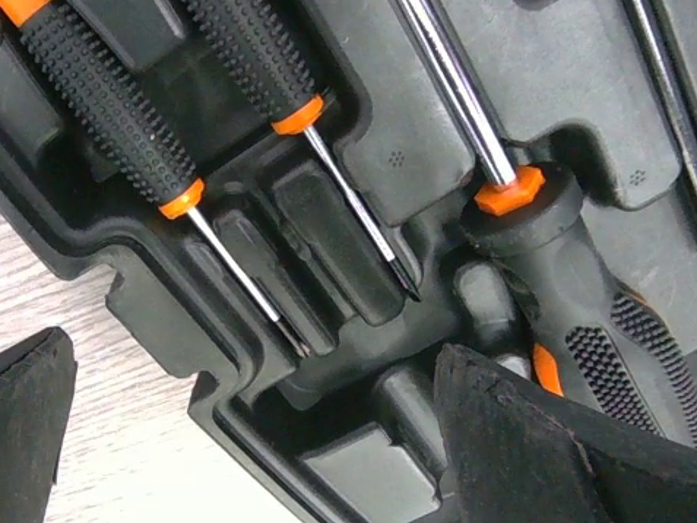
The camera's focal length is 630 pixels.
fingertips to the large screwdriver located at 73,56, forward component along the gripper's axis only?
Approx. 0.6 in.
In the left-right direction, how far is the large screwdriver located at 73,56 from the fingers?
About 1.1 in to the left.
The tool case located at 328,414 is on the left or the right of the end effector?
Right.
